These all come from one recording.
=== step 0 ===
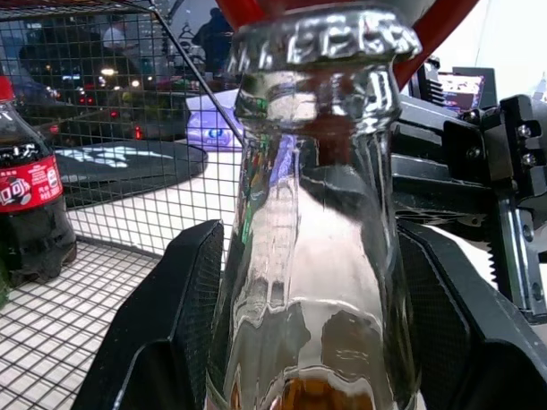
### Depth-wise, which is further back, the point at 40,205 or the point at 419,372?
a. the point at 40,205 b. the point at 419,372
a

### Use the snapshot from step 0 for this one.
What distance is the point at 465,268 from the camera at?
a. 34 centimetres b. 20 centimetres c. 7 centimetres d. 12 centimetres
c

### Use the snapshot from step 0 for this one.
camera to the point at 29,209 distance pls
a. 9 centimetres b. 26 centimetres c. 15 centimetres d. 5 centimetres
b

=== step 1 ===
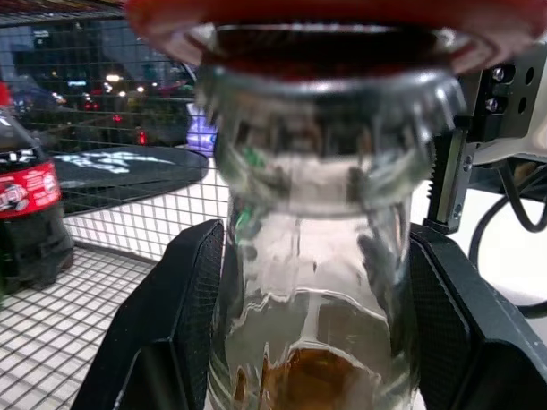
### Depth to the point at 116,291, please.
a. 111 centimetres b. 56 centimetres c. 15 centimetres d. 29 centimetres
d

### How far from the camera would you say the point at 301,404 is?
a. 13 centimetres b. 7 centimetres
b

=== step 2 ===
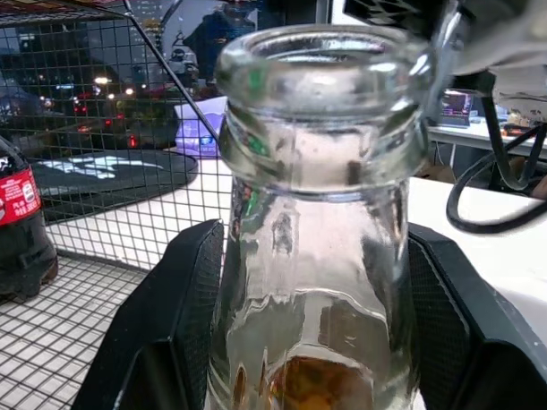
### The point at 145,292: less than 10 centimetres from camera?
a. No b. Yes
b

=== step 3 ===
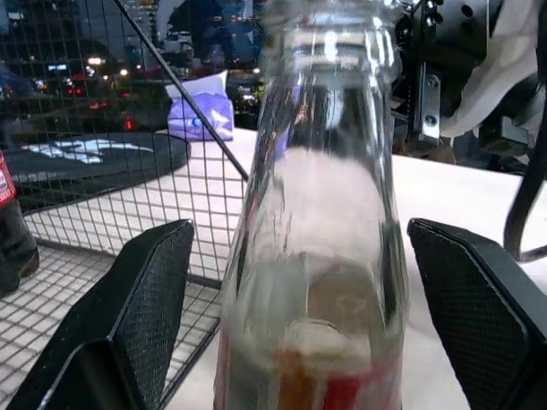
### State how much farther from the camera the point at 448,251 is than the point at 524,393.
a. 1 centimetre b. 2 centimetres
b

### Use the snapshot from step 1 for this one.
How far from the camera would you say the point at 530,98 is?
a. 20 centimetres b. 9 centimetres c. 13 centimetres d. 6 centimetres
c

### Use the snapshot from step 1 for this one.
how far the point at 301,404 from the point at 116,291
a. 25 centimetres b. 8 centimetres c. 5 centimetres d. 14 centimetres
a

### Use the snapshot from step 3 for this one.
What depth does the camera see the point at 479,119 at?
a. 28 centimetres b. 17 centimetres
b

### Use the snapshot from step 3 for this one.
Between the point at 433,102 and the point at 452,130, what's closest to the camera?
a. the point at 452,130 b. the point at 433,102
b

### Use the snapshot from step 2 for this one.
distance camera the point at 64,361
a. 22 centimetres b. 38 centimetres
a

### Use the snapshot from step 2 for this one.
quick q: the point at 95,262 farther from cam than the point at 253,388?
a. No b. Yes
b

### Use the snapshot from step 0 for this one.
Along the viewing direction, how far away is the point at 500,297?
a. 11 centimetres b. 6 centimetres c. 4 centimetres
b

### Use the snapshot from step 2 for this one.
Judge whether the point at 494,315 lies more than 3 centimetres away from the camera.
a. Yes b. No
a

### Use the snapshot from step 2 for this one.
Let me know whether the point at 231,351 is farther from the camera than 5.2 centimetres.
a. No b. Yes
b

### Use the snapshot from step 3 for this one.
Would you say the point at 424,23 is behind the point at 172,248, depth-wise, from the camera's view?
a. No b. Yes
b

